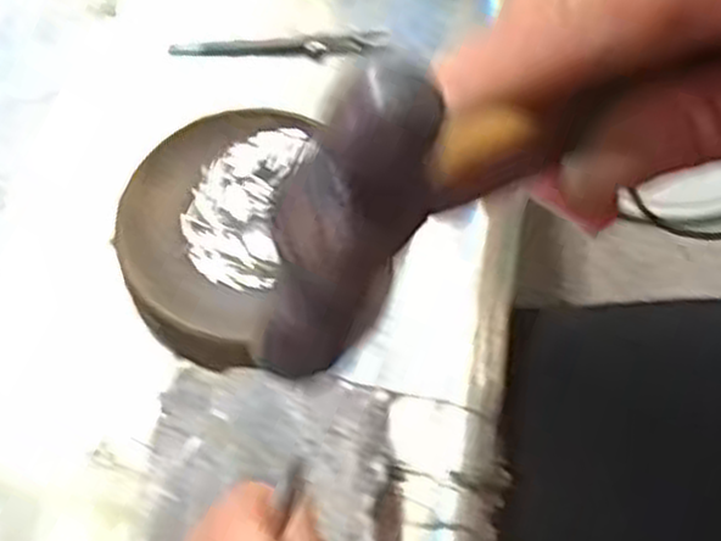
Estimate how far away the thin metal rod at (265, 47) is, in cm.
44.8
